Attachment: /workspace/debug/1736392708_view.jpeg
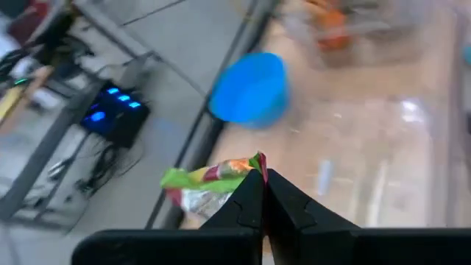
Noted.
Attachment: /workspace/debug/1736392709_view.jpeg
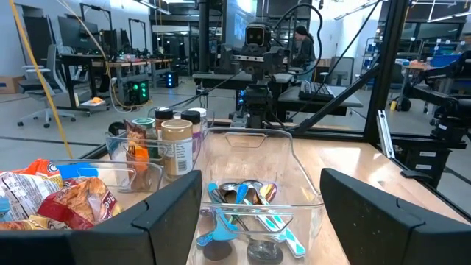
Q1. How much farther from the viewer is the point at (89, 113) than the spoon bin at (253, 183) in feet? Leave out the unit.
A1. 11.0

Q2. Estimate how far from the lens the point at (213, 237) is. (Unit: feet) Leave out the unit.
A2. 1.0

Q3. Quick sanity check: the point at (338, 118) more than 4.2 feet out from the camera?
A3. No

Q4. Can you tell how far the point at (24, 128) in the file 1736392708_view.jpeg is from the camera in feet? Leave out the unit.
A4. 6.9

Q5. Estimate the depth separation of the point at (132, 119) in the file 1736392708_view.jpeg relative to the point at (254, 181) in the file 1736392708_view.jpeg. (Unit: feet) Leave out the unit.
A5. 6.5

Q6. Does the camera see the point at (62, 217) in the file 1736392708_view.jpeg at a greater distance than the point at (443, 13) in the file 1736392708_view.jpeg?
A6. Yes

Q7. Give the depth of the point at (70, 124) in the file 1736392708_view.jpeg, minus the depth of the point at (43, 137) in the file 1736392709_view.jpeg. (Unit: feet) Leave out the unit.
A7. -2.9

